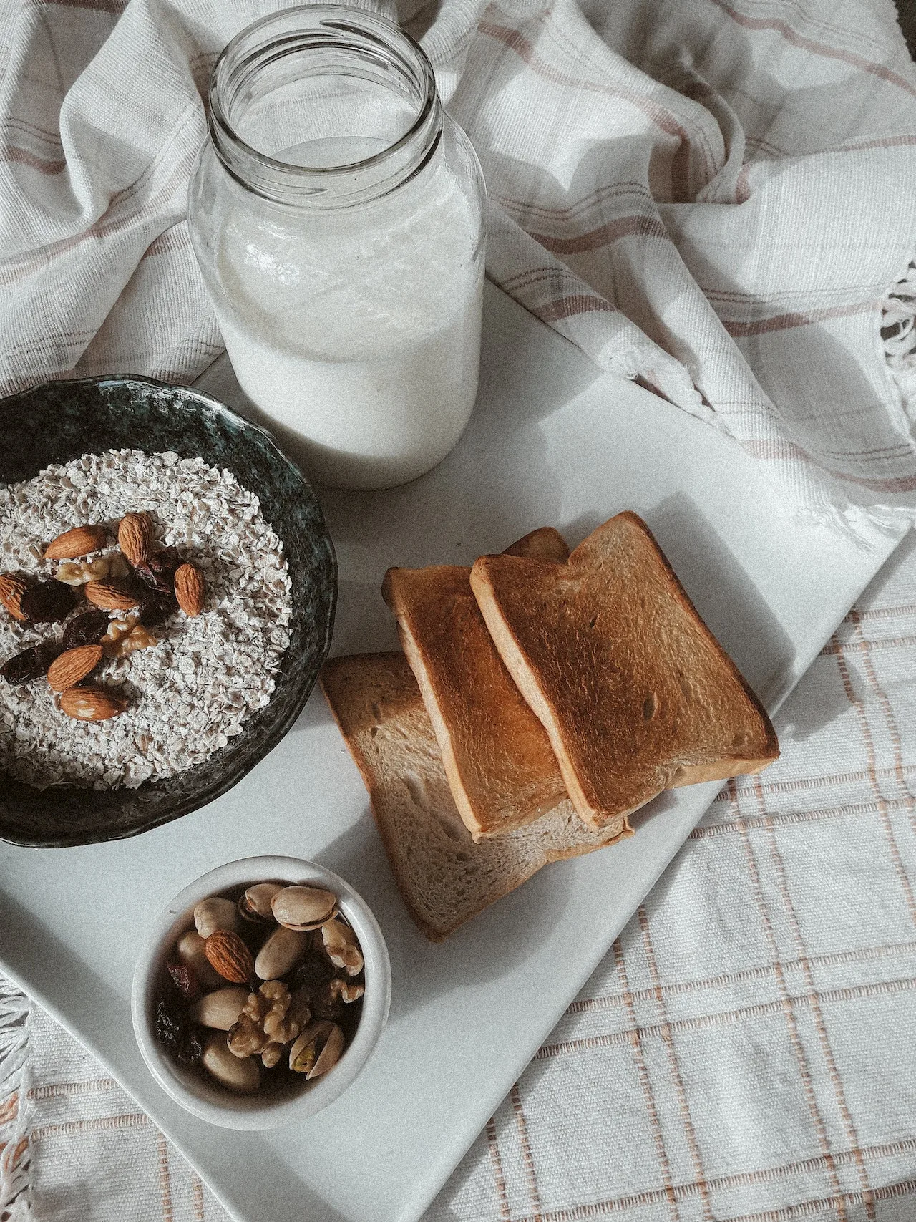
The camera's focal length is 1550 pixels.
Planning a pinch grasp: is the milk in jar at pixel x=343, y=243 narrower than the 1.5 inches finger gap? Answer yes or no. no
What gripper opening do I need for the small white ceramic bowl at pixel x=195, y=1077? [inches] Best guess: 3.5 inches.
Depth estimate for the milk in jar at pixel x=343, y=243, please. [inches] The milk in jar at pixel x=343, y=243 sits about 19.3 inches away.
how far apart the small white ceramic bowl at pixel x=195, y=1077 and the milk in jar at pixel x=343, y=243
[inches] Best guess: 10.6 inches.
